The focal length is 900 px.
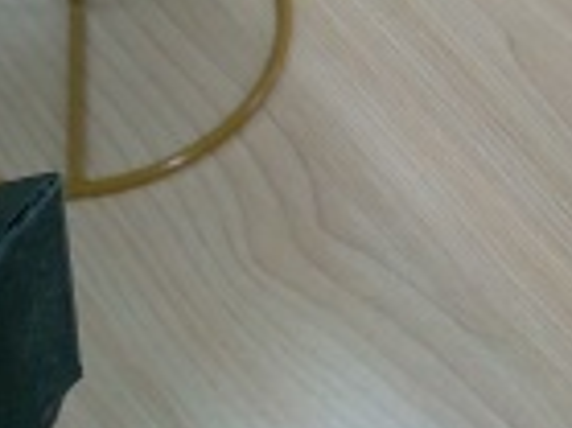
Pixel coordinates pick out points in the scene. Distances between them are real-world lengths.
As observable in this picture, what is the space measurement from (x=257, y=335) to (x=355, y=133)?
0.08 m

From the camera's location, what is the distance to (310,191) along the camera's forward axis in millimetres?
300

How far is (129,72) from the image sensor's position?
1.050 ft

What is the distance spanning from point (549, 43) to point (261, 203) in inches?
5.19

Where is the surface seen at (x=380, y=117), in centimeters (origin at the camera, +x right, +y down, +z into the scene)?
(3.4, -3.5, 31.6)

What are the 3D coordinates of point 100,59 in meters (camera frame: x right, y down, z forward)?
(-0.065, -0.055, 0.322)

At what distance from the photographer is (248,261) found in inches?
11.34

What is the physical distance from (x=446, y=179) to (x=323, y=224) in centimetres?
4.7

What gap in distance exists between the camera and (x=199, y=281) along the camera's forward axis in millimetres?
284

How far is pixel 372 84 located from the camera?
0.32 meters

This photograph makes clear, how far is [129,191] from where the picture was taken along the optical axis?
0.978 feet

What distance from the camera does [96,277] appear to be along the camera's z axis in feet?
0.93

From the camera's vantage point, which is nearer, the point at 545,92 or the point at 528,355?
the point at 528,355

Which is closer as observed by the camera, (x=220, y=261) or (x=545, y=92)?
(x=220, y=261)

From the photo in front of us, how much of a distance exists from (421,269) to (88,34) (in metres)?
0.15

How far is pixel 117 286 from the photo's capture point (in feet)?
0.93

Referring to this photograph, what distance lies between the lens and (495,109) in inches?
12.60

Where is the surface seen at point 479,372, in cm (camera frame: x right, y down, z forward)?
(6.0, 4.8, 27.3)

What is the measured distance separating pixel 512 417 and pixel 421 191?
0.08m

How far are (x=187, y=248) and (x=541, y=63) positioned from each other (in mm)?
150
